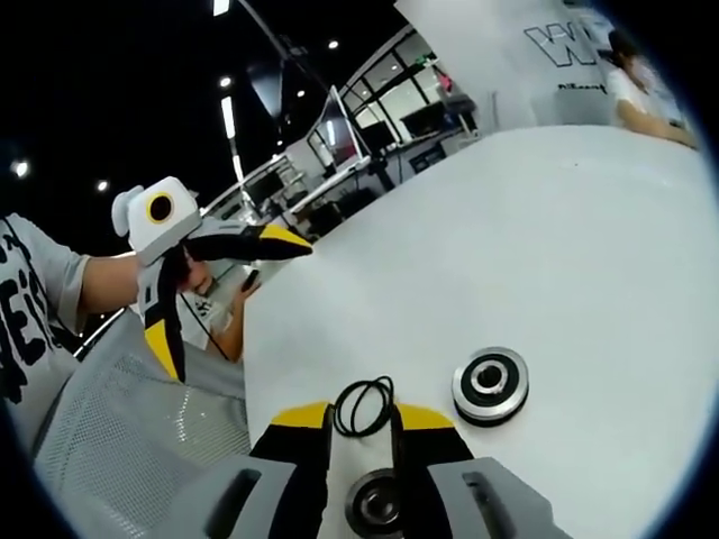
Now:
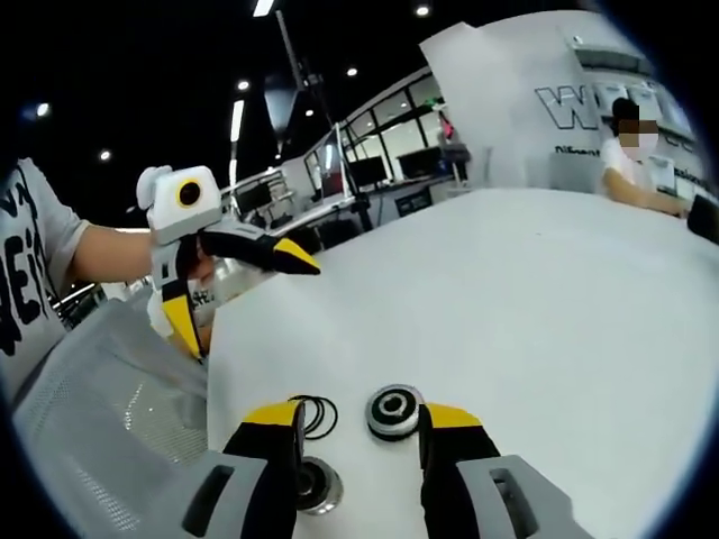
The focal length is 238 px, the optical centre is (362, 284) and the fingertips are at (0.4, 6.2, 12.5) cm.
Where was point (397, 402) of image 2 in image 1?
[495, 373]
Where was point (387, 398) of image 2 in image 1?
[479, 368]
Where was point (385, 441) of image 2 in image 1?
[481, 428]
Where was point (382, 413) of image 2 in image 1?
[476, 391]
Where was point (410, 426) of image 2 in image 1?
[516, 403]
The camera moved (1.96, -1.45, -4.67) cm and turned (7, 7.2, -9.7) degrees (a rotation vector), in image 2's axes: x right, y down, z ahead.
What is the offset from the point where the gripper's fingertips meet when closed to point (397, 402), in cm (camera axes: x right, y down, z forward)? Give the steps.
In image 1: (495, 373)
Lens distortion: too large to triangulate
Estimated depth ≈ 14.6 cm
Right of the camera ≈ 2.4 cm
Down from the camera ≈ 8.0 cm
From the fingertips = (right, down, depth) − fingertips = (2.4, 8.0, 14.6) − (0.4, 6.2, 12.5) = (2.0, 1.8, 2.1) cm
Between the fingers? no
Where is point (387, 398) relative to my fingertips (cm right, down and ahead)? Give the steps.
In image 1: (479, 368)
Lens distortion: too large to triangulate
Estimated depth ≈ 15.3 cm
Right of the camera ≈ 1.7 cm
Down from the camera ≈ 8.0 cm
From the fingertips = (right, down, depth) − fingertips = (1.7, 8.0, 15.3) − (0.4, 6.2, 12.5) = (1.3, 1.8, 2.8) cm
Between the fingers? no
